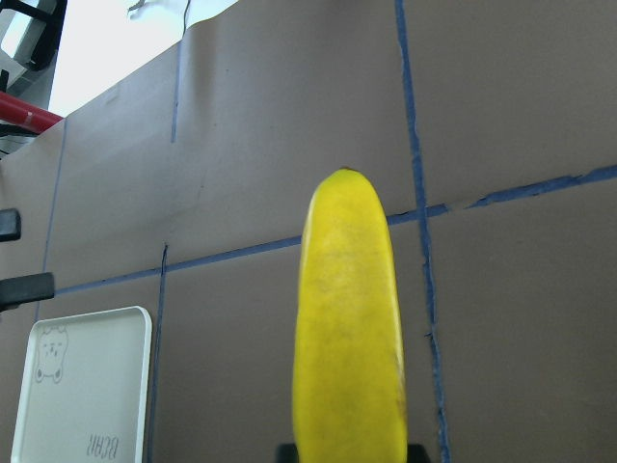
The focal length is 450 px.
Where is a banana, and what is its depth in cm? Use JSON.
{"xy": [350, 409], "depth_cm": 12.1}
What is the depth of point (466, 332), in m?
0.374
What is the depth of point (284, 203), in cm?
53.3
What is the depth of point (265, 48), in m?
0.619
